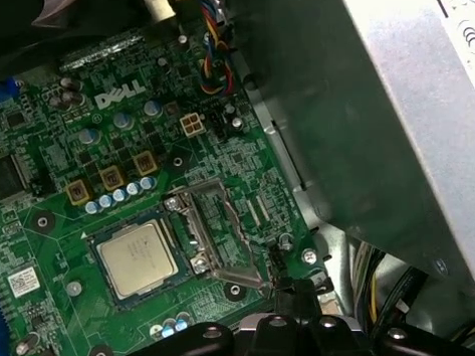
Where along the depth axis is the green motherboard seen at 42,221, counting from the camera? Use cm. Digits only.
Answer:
20.4
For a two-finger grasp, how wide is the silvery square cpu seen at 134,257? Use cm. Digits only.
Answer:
3.3
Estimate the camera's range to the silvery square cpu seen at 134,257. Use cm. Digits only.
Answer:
20.2
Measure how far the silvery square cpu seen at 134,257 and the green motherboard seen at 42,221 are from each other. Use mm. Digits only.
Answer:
52
